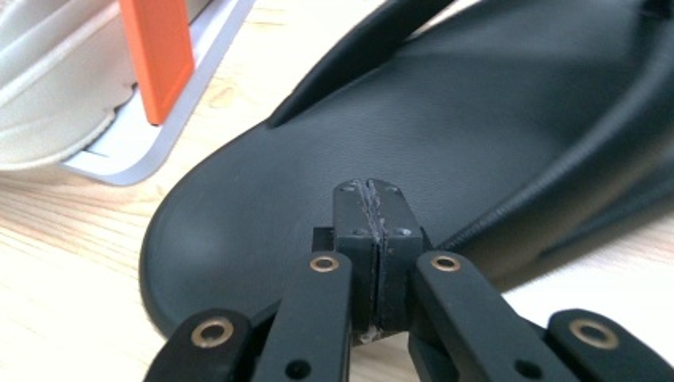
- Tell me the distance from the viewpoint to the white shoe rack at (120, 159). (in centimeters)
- Close to 16.3 centimeters.
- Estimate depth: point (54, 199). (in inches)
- Around 7.0 inches.
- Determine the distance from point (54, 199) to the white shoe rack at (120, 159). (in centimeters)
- Looks like 4.9 centimeters.
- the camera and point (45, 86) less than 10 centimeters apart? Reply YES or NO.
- NO.
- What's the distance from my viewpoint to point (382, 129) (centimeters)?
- Maybe 14.0 centimeters.
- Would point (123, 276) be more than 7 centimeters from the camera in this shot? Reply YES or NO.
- YES.
